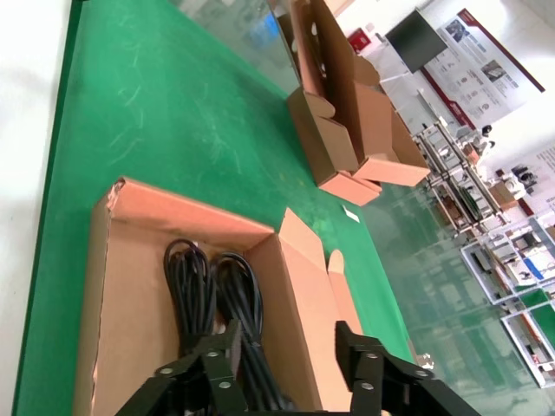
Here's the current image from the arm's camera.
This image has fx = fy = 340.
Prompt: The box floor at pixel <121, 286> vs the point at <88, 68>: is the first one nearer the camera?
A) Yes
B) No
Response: A)

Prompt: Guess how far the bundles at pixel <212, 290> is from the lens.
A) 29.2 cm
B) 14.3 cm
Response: A)

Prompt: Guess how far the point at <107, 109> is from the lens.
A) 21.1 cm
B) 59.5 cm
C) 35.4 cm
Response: C)

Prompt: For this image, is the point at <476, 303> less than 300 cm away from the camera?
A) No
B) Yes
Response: A)

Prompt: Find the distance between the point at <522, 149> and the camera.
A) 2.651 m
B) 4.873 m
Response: B)

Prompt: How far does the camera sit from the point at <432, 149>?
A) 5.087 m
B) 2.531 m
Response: A)

